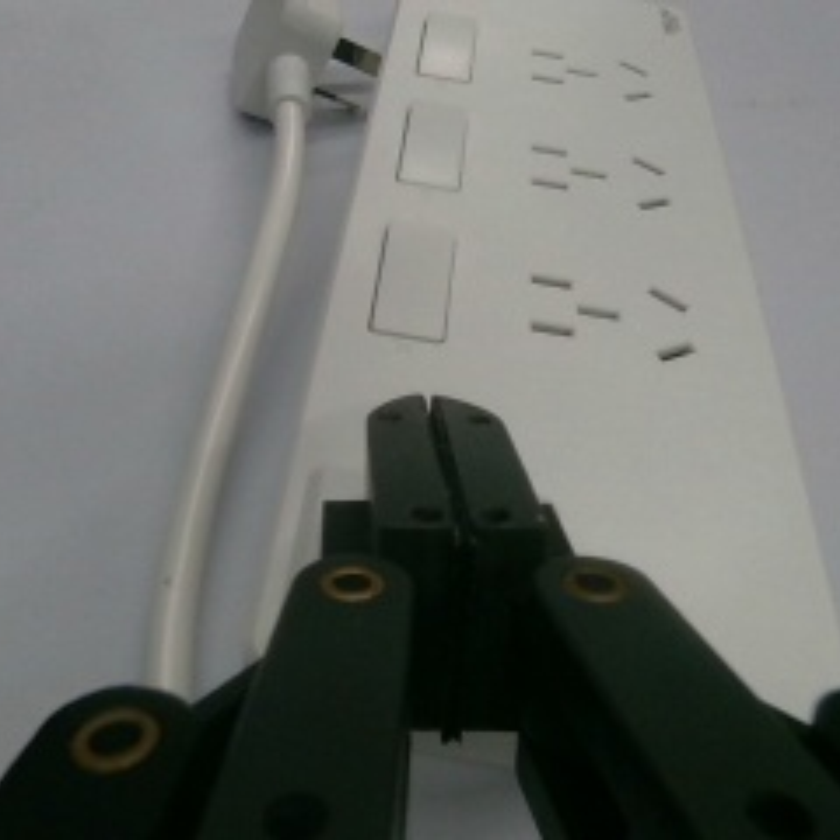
Prompt: What's the switch @ <407, 309>'s width? (Unit: cm) Answer in a sentence.
Response: The true width of the switch @ <407, 309> is 1.4 centimeters.

Prompt: How far is the power strip @ <544, 295> from the switch @ <407, 309>? (Unit: cm) Answer in a sentence.
Response: A string stretched from the power strip @ <544, 295> to the switch @ <407, 309> would measure 2.7 centimeters.

Prompt: From this vantage point, how far off is the power strip? (Unit: cm) Answer in a sentence.
Response: The power strip lies at roughly 14.6 centimeters from the camera.

